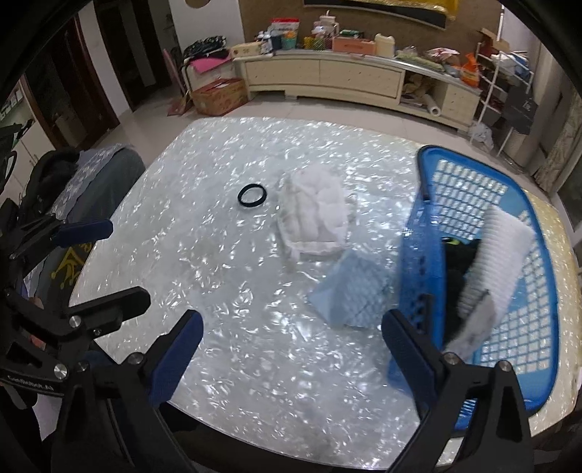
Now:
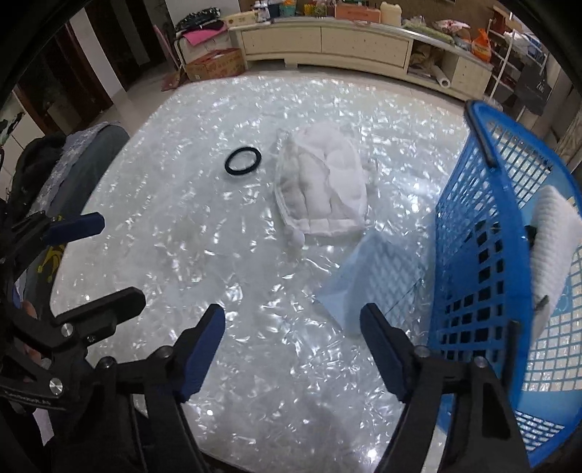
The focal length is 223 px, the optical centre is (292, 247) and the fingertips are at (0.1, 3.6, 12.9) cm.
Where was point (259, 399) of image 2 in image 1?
[263, 378]
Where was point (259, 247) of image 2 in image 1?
[265, 262]
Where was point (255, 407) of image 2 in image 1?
[259, 385]
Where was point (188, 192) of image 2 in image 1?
[207, 218]
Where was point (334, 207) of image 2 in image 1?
[321, 233]
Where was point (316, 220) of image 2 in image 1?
[308, 242]
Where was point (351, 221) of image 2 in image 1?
[334, 243]
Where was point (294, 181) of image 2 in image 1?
[292, 213]
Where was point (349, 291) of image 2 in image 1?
[332, 294]
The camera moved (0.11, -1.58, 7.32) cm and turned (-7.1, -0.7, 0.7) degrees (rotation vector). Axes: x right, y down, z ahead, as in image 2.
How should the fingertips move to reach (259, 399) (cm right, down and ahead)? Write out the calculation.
Match in image 1: (263, 378)
Lens distortion: too large to triangulate
Depth: about 16.4 cm
Right of the camera: about -2.9 cm
Down from the camera: about 13.6 cm
Offset = (right, down, depth) - fingertips = (-2.9, 13.6, 16.4) - (0.1, 3.6, 12.9) = (-3.0, 10.0, 3.5) cm
Would closing now pinch that exact spot? no
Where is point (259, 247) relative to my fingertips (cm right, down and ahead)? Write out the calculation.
Match in image 1: (265, 262)
Lens distortion: small
Corrected for the turn = (265, 262) rotated by (7.1, 0.7, -0.7) degrees = (268, 235)
Disparity in y = 235 - 247 = -12 px
Pixels from centre = 235 - 247 = -12 px
Depth = (focal length * move down - pixels from centre * move ahead) / disparity = (223 * (-1.58) - (-12) * 7.32) / (-12) = (-352.34 - (-87.84)) / (-12) = -264.5 / (-12) = 22.0 cm
Right of the camera = (x - centre x) * depth / focal length = (259 - 292) * 22.0 / 223 = -3.3 cm
Down from the camera = (y - centre y) * depth / focal length = (247 - 247) * 22.0 / 223 = 0.0 cm
Offset = (right, down, depth) - fingertips = (-3.3, 0.0, 22.0) - (0.1, 3.6, 12.9) = (-3.4, -3.6, 9.1) cm
Would closing now pinch that exact spot? no
